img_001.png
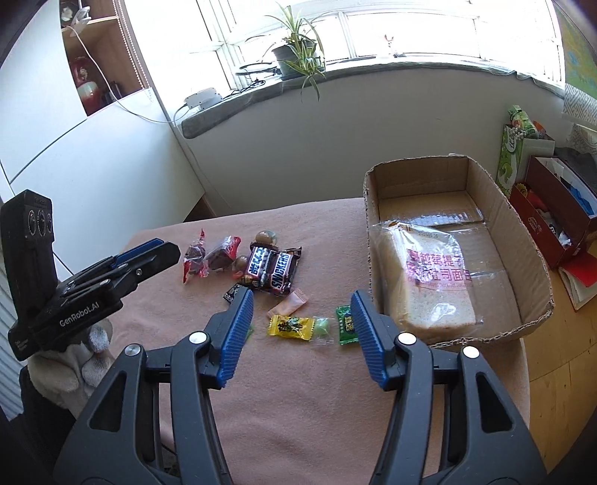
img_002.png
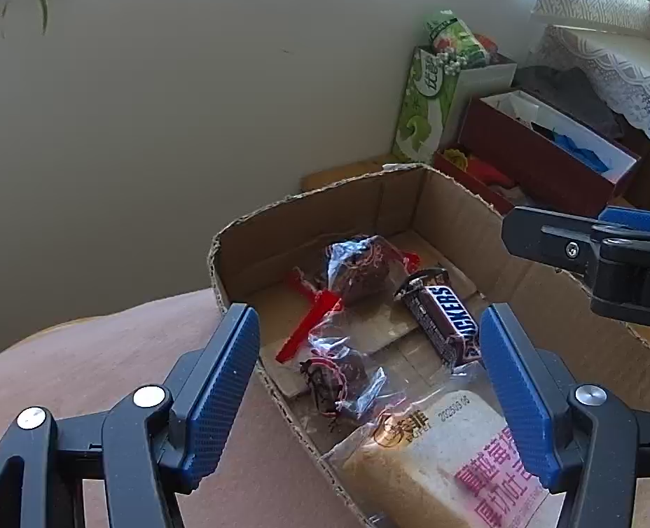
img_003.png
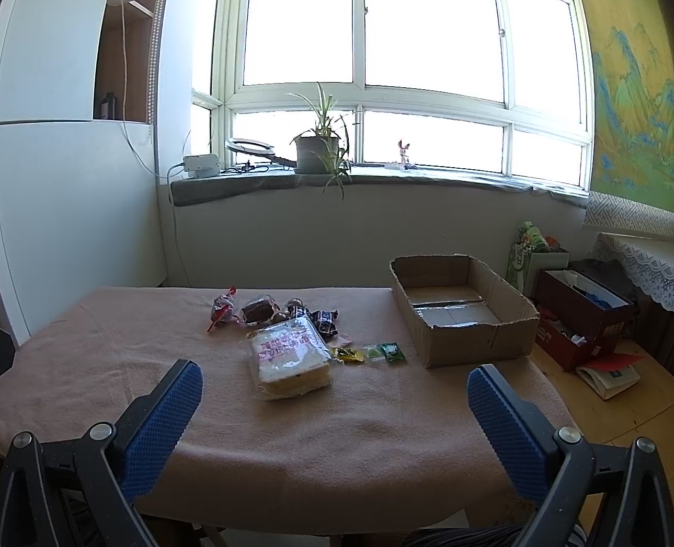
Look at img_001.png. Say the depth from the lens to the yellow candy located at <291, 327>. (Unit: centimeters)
That's 22.9 centimetres.
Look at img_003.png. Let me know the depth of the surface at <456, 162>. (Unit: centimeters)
It's 165.1 centimetres away.
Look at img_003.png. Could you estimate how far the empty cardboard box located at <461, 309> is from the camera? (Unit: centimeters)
Its depth is about 51.7 centimetres.
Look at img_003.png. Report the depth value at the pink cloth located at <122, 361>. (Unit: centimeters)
The camera is 35.9 centimetres from the pink cloth located at <122, 361>.
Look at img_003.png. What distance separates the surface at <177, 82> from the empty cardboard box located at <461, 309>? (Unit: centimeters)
It's about 114.7 centimetres.
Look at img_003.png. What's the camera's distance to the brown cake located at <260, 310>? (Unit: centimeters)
Its depth is about 47.9 centimetres.
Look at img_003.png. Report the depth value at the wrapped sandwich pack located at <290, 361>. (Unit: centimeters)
About 34.2 centimetres from the camera.
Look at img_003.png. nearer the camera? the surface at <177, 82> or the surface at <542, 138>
The surface at <177, 82>, I think.
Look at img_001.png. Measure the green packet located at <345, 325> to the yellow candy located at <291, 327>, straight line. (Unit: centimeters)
roughly 5.7 centimetres
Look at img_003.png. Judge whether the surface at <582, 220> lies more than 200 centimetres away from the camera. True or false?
False.
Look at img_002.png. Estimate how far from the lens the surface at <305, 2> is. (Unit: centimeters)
Estimated at 55.2 centimetres.
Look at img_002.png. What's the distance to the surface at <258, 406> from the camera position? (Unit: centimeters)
Roughly 23.4 centimetres from the viewpoint.
